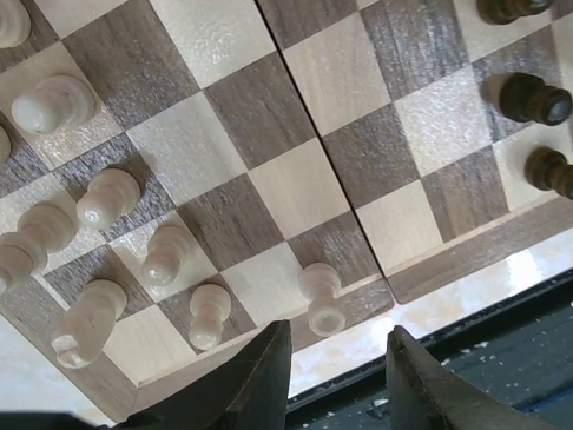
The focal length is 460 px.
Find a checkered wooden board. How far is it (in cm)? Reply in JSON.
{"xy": [399, 74], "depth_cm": 15.6}
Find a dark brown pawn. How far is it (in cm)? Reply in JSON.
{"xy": [527, 98], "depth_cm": 15.3}
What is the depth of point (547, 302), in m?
0.250
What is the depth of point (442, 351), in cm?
25.7
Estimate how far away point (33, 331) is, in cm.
18.7
